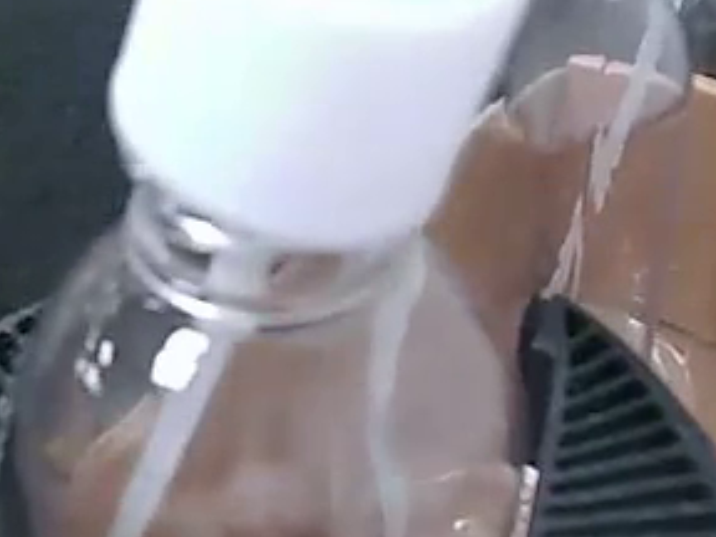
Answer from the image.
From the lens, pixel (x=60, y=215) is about 0.225 meters away.
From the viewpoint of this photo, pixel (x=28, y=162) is 0.236 meters away.
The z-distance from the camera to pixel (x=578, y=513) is 0.097 meters.
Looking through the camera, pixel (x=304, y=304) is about 0.095 meters away.
